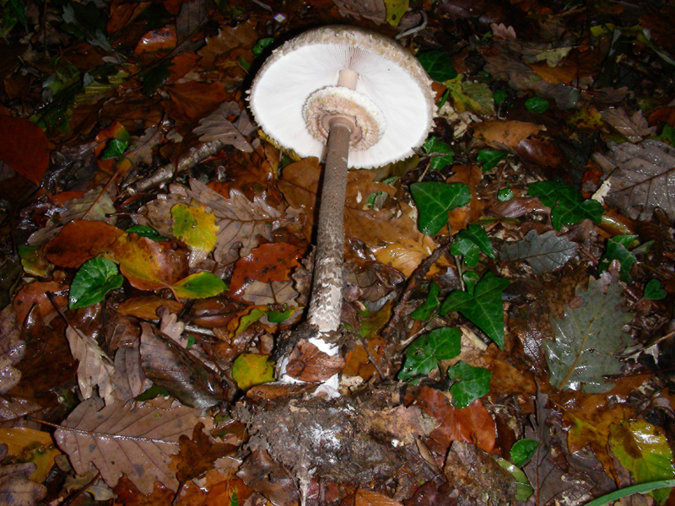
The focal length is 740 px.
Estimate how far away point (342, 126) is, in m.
0.50
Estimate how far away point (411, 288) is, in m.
0.55
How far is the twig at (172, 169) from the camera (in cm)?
66.8
